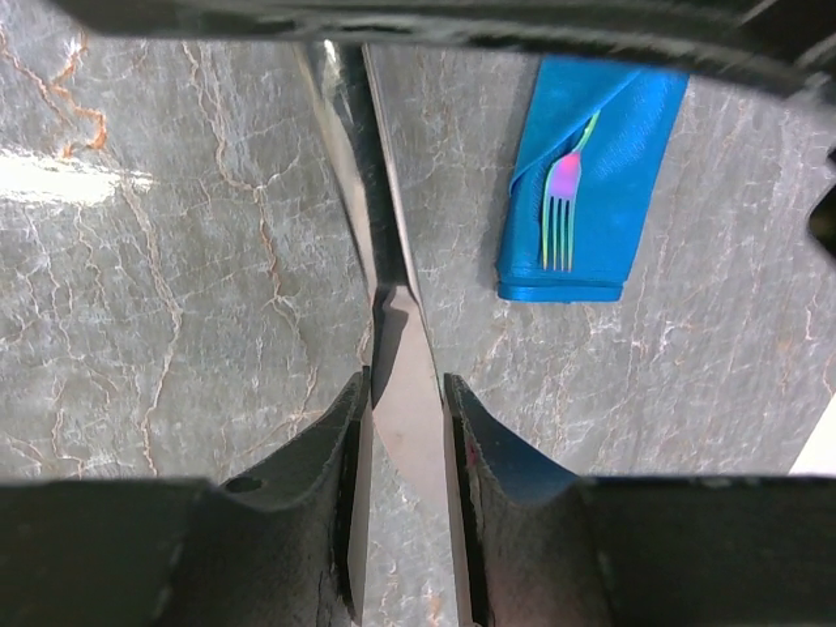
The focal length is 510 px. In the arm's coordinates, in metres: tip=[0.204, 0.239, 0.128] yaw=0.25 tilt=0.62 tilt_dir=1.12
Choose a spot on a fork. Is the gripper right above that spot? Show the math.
Fork: at (564, 175)
Spot straight below the gripper: (309, 271)
Offset right in the image ≈ 0.137 m
Offset up in the image ≈ 0.038 m
Image right, in the arm's axes = (cos(yaw), sin(yaw)) = (cos(0.25), sin(0.25)) = (0.969, 0.247)
Image up, in the arm's axes = (-sin(yaw), cos(yaw)) = (-0.247, 0.969)
Move = offset right × image right + offset up × image up = 0.137 × (0.969, 0.247) + 0.038 × (-0.247, 0.969) = (0.123, 0.071) m
Goal = tip + move = (0.204, 0.239) + (0.123, 0.071) = (0.327, 0.310) m
Length of the move = √(0.123² + 0.071²) = 0.142 m
Lined up (within 0.02 m)? 0.142 ≥ 0.02, so no
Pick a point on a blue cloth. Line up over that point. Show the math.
Blue cloth: at (636, 101)
Spot straight below the gripper: (309, 271)
Offset right in the image ≈ 0.175 m
Offset up in the image ≈ 0.076 m
Image right, in the arm's axes = (cos(yaw), sin(yaw)) = (cos(0.25), sin(0.25)) = (0.969, 0.247)
Image up, in the arm's axes = (-sin(yaw), cos(yaw)) = (-0.247, 0.969)
Move = offset right × image right + offset up × image up = 0.175 × (0.969, 0.247) + 0.076 × (-0.247, 0.969) = (0.151, 0.117) m
Goal = tip + move = (0.204, 0.239) + (0.151, 0.117) = (0.355, 0.356) m
Length of the move = √(0.151² + 0.117²) = 0.191 m
Lined up to begin with (within 0.02 m)? 0.191 ≥ 0.02, so no
